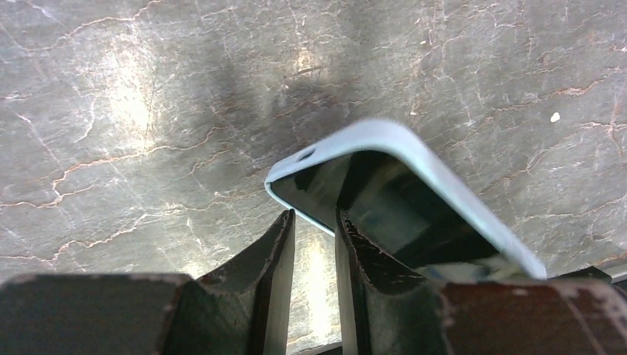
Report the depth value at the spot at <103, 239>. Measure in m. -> I'd say 0.148m.
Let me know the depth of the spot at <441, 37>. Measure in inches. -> Somewhere near 6.1in.
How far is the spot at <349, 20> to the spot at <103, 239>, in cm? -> Looks like 15.1cm.
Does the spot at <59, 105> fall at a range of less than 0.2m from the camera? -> yes
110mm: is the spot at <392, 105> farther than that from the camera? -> yes
